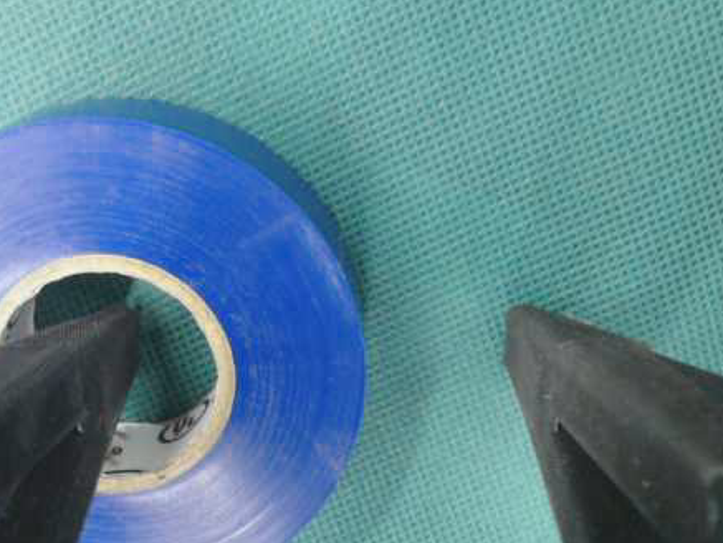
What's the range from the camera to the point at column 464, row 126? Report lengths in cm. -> approximately 16.0cm
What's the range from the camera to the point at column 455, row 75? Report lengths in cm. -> approximately 15.8cm
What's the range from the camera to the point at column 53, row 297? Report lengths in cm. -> approximately 16.3cm
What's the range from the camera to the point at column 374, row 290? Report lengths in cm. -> approximately 16.7cm
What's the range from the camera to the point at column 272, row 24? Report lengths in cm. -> approximately 15.5cm
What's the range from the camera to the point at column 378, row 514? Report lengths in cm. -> approximately 17.7cm
